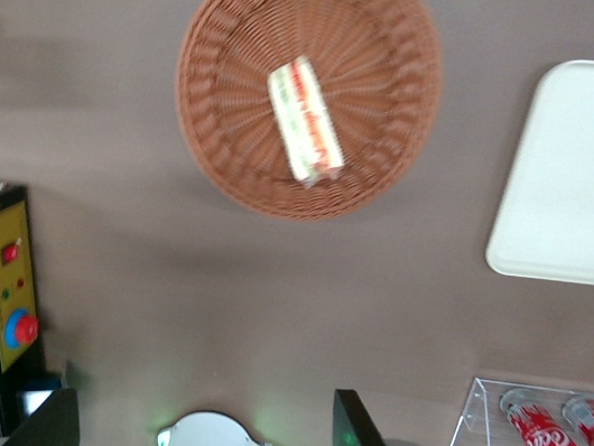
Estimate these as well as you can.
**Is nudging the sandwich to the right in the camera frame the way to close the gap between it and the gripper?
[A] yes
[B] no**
B

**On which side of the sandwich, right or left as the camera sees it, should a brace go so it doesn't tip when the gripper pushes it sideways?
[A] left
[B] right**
B

